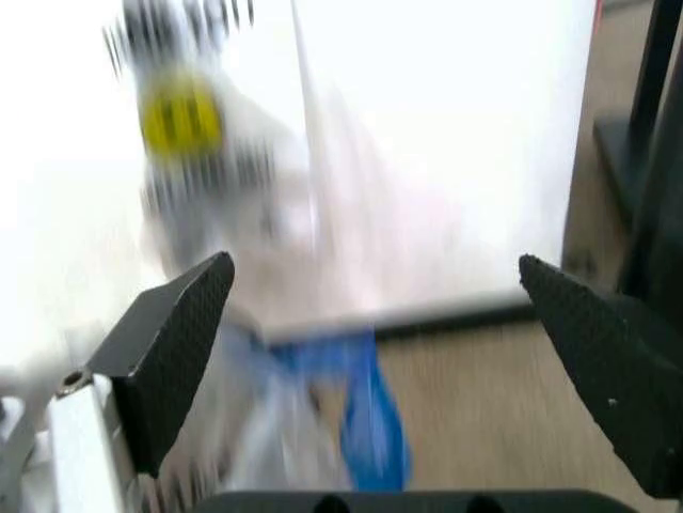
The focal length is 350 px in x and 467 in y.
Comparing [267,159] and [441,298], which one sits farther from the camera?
[441,298]

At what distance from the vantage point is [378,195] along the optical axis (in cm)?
51.9

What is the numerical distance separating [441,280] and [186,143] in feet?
1.354

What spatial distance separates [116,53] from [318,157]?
0.268 meters

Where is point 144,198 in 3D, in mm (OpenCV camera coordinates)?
(-256, -62, 453)

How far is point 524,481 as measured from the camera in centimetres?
44.4

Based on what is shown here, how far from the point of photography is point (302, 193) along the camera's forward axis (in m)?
0.455

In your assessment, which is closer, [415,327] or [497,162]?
[497,162]

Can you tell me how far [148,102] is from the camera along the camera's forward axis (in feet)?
1.370

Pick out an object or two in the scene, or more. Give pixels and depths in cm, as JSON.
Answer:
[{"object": "white wall", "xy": [448, 160], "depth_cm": 49.7}]

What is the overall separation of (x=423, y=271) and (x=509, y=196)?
0.155 metres

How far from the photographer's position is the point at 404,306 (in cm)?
59.5

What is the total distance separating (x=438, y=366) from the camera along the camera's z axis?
587 mm

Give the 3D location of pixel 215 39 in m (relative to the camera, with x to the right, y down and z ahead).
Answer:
(-0.147, -0.196, 0.405)

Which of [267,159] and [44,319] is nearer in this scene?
[267,159]

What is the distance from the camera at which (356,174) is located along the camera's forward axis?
0.508 m

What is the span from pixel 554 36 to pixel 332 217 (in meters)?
0.342

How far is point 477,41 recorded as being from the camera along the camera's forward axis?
43.8 centimetres
